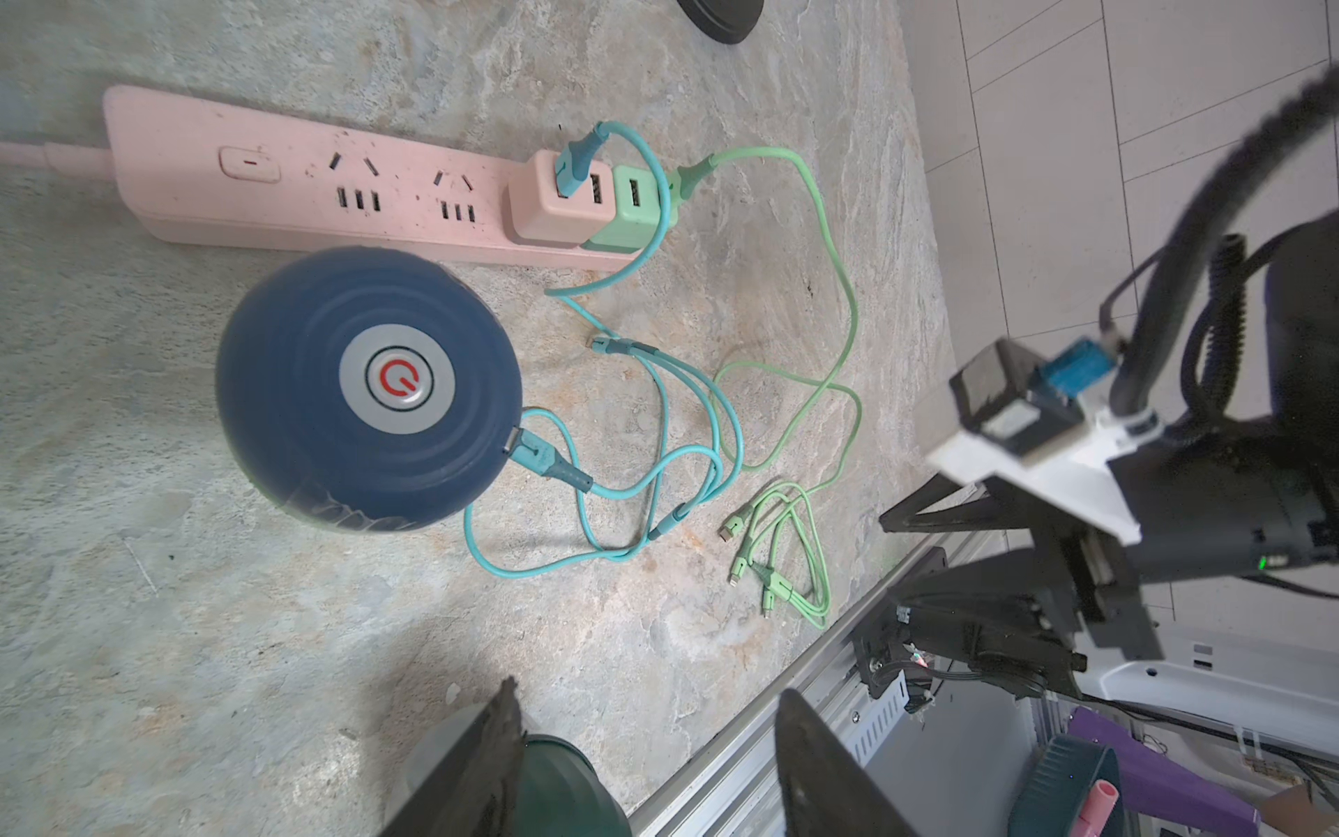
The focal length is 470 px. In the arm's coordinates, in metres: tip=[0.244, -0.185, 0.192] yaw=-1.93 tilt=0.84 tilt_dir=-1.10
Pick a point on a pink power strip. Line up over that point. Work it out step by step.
Pink power strip: at (230, 176)
Where the gripper would land: (438, 580)
Offset right in the picture ~ -0.088 m
Offset up in the picture ~ 0.153 m
Picture right, in the arm's axes = (cos(yaw), sin(yaw)) = (cos(-1.93), sin(-1.93)) = (-0.352, -0.936)
Picture up, in the arm's axes = (-sin(yaw), cos(yaw)) = (0.936, -0.352)
Move = offset right * picture right + offset up * picture up = -0.088 * (-0.352, -0.936) + 0.153 * (0.936, -0.352) = (0.174, 0.029) m
Goal = tip + move = (0.244, -0.185) + (0.174, 0.029) = (0.418, -0.156) m
Distance to move = sqrt(0.174**2 + 0.029**2) = 0.176 m
Lined up to begin with (within 0.02 m)? 0.176 >= 0.02, so no
